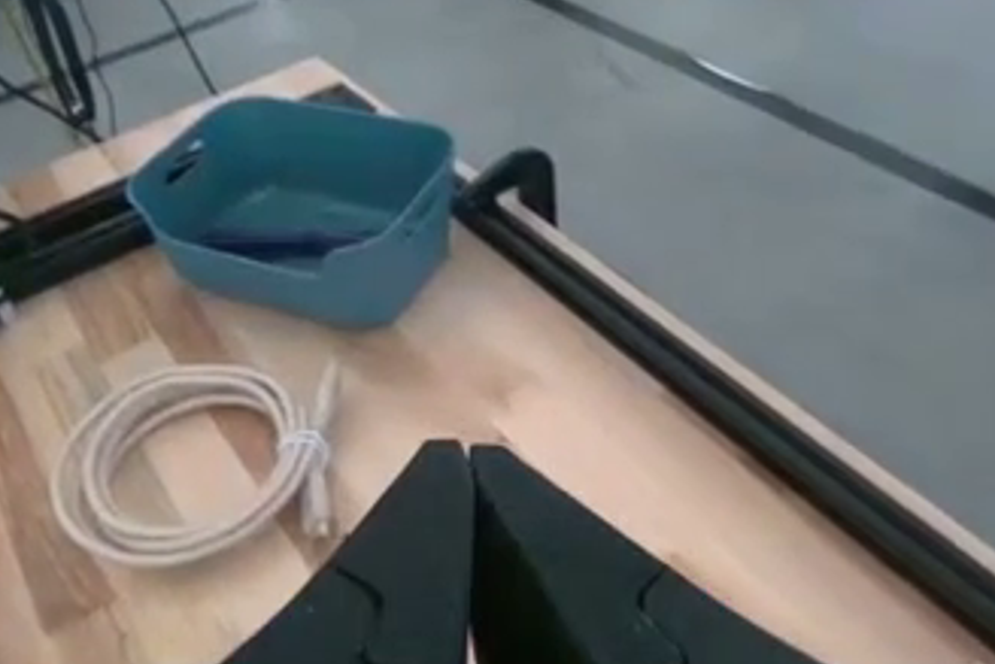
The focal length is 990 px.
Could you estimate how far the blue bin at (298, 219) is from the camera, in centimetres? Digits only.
72.8
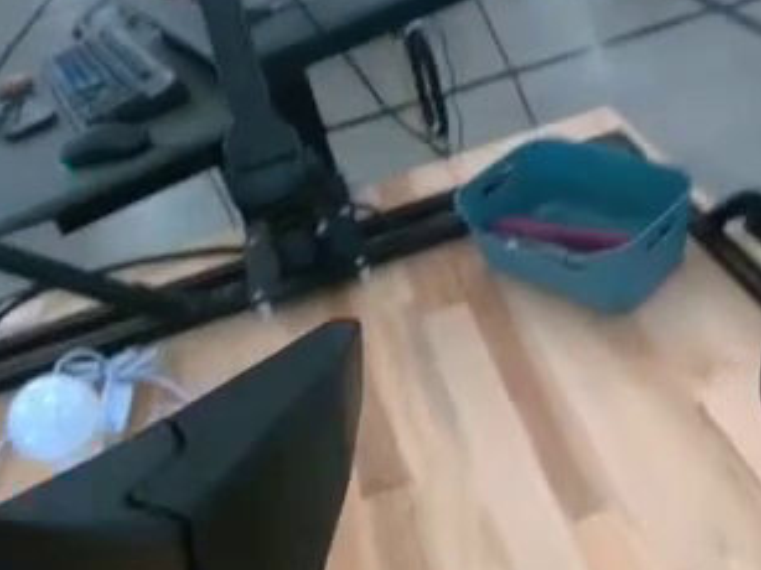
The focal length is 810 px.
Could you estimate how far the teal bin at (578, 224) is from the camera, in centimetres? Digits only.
81.6
